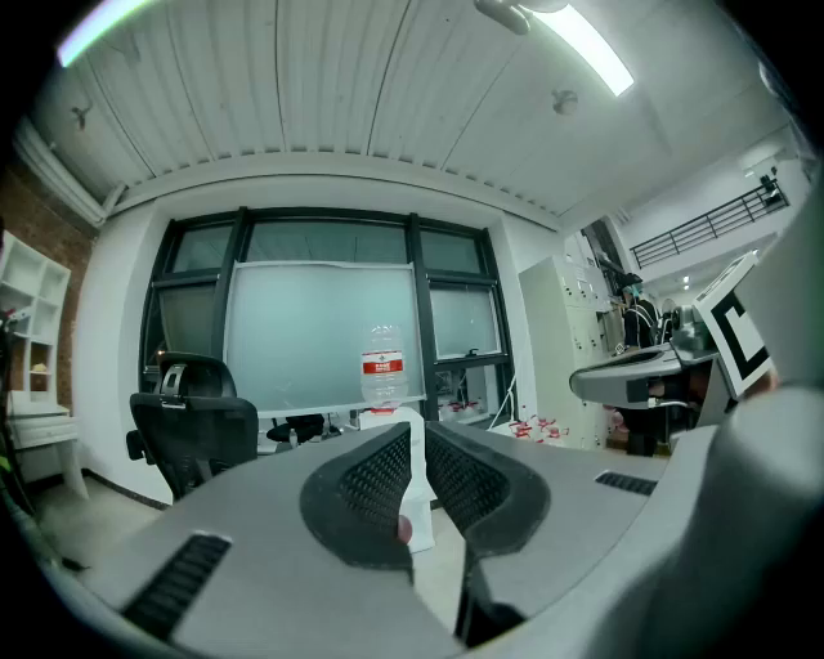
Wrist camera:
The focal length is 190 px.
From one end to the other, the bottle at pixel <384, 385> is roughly 405 mm.
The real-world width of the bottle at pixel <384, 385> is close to 205 mm.
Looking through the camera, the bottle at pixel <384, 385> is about 881 mm away.
